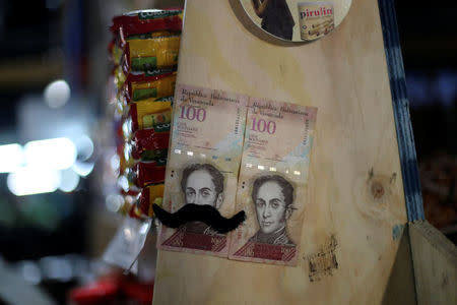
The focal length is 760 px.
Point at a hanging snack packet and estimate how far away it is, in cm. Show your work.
Pixel: (147, 21)
Endpoints: (110, 27), (182, 18)
Apparent size = √((182 − 110)² + (27 − 18)²) = 73 px
Physical size ≈ 7.6 cm
Distance from the camera = focal length × physical size / apparent size = 760 × 7.6 / 73 = 79.1 cm
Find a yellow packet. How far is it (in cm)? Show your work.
Pixel: (152, 53)
Endpoints: (126, 57), (179, 48)
Apparent size = √((179 − 126)² + (57 − 48)²) = 54 px
Physical size ≈ 5.5 cm
Distance from the camera = focal length × physical size / apparent size = 760 × 5.5 / 54 = 77.4 cm
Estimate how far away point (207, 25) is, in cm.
71.8
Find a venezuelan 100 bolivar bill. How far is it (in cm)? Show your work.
Pixel: (203, 164)
Endpoints: (193, 251), (211, 90)
Apparent size = √((211 − 193)² + (251 − 90)²) = 162 px
Physical size ≈ 15.2 cm
Distance from the camera = focal length × physical size / apparent size = 760 × 15.2 / 162 = 71.3 cm
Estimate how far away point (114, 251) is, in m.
0.962
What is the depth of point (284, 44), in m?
0.726
